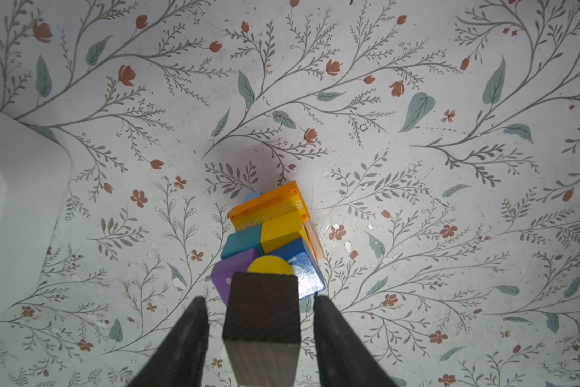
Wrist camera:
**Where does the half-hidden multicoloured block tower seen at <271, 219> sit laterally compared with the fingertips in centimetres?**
right by 0.8 centimeters

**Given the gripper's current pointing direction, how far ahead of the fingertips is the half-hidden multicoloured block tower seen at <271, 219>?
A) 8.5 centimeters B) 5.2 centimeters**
A

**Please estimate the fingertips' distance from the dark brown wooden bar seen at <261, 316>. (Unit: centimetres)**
0.3 centimeters

